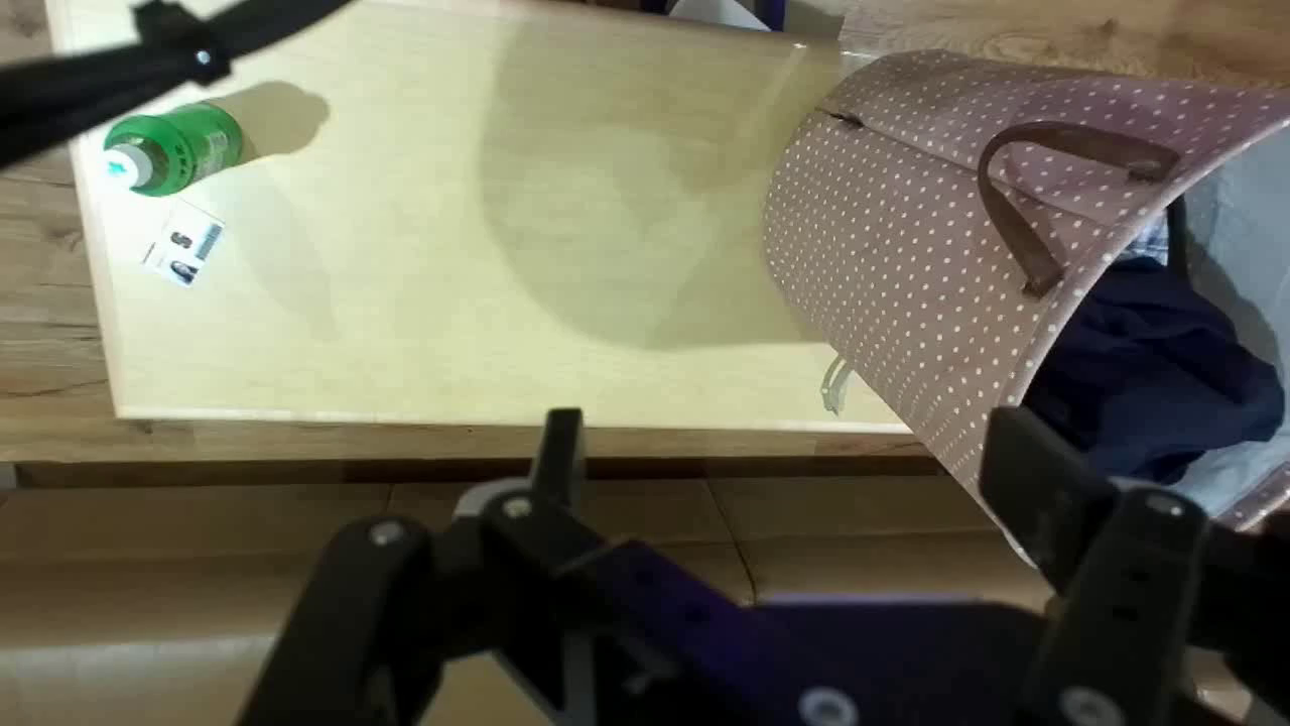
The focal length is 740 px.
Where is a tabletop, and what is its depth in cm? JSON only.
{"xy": [403, 333], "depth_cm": 88.4}
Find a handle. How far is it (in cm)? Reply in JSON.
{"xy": [1013, 227], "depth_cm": 51.6}
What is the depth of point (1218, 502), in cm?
65.2
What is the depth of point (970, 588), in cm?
128.8
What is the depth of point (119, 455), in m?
1.34
